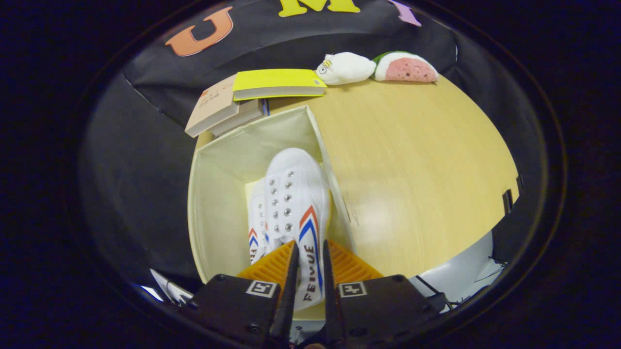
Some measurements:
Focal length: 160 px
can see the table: yes
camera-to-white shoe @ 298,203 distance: 6 inches
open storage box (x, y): 214,165
